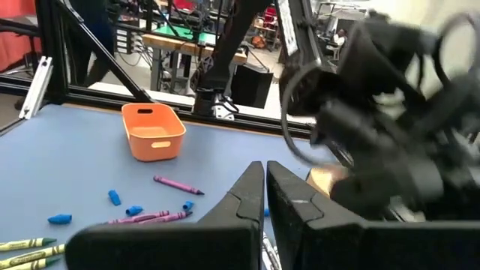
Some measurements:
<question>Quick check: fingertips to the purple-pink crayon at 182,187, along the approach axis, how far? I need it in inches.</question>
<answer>10.2 in</answer>
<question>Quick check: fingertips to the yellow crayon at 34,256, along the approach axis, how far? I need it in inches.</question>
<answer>4.1 in</answer>
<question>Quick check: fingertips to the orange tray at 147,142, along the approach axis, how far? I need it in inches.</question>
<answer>12.0 in</answer>
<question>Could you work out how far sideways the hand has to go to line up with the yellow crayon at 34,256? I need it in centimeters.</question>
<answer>left 23.6 cm</answer>
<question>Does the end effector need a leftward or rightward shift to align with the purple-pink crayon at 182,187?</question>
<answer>left</answer>
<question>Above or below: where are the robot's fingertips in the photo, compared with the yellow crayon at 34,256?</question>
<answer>above</answer>
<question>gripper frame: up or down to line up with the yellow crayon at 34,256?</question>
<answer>down</answer>
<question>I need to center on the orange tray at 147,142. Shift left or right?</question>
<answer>left</answer>
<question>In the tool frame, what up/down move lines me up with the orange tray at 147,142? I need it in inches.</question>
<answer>down 4.3 in</answer>
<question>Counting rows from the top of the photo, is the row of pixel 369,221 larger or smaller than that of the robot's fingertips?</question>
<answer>larger</answer>
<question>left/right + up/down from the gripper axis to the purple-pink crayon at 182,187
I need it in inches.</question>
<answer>left 4.3 in; down 6.8 in</answer>
